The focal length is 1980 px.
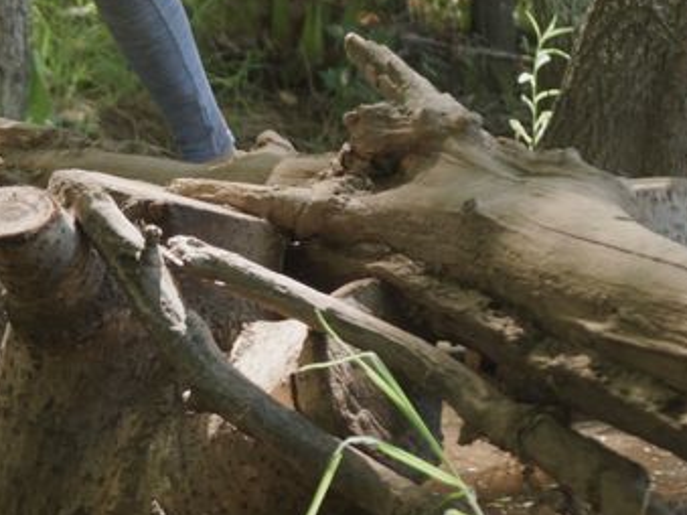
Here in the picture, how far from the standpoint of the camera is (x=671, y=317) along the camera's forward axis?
88.0 inches

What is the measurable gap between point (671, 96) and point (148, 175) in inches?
69.1

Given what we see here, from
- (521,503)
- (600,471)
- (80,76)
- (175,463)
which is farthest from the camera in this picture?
(80,76)

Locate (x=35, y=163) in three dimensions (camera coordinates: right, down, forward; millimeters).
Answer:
(-637, -195, 4066)

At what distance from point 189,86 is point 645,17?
1.42 metres

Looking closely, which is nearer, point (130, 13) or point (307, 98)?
point (130, 13)

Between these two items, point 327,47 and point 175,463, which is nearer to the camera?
point 175,463

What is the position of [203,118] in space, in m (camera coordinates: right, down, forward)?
(-0.28, -0.28, 3.92)

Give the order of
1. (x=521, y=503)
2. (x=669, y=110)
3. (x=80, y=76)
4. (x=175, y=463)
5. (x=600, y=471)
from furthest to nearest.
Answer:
(x=80, y=76)
(x=669, y=110)
(x=521, y=503)
(x=175, y=463)
(x=600, y=471)

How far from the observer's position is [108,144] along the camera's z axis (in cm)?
419

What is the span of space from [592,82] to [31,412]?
2383 mm

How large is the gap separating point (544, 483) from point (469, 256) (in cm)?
86

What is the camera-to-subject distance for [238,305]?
3110 mm

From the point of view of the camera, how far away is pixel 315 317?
8.54 ft

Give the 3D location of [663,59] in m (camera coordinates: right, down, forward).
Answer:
(0.77, -0.48, 4.86)

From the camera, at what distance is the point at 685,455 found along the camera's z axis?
219cm

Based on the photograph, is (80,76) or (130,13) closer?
(130,13)

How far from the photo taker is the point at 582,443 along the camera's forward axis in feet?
7.74

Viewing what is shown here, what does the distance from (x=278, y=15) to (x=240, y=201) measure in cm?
434

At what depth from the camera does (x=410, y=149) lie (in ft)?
9.71

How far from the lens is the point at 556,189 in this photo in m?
2.71

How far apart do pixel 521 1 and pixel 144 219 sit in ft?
18.8

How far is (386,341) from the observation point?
2527 millimetres
